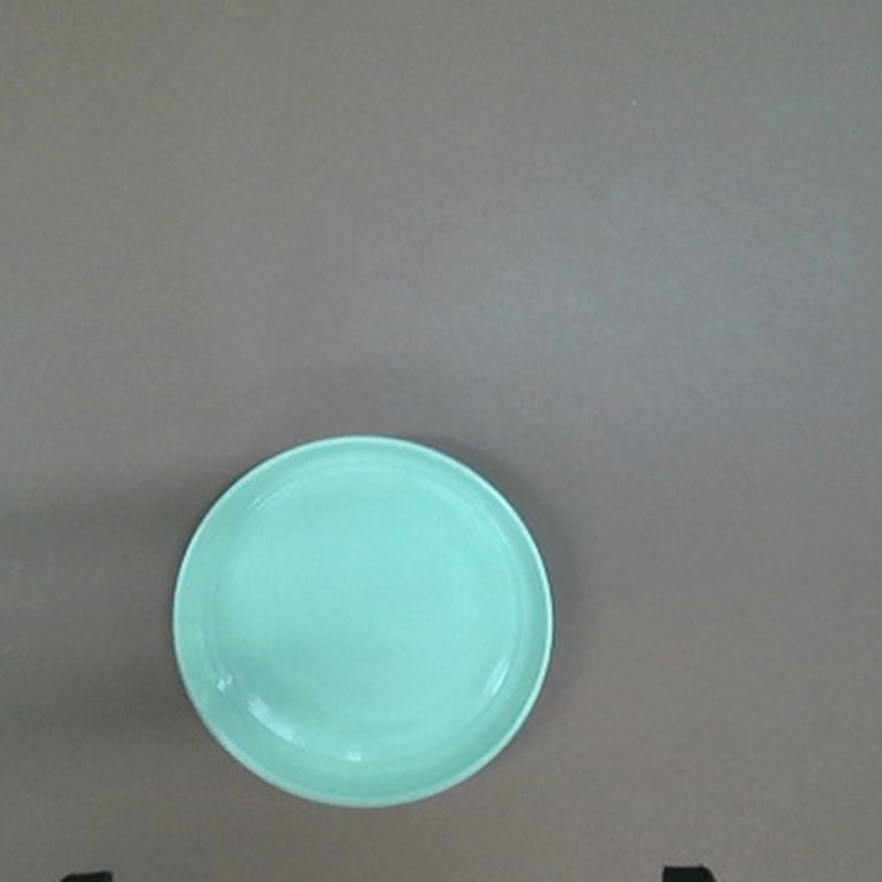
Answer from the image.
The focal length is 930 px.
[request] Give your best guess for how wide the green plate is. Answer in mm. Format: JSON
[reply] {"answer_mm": 198}
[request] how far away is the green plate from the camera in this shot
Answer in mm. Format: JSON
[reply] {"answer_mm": 505}
